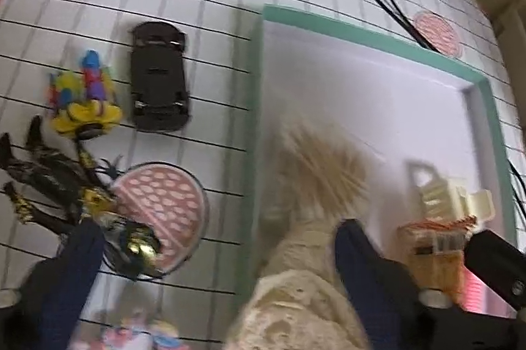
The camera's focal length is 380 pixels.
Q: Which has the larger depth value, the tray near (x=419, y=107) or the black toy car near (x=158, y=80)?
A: tray
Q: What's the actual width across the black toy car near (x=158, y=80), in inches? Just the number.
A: 1.3
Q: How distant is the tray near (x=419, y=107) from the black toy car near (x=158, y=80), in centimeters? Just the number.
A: 21.4
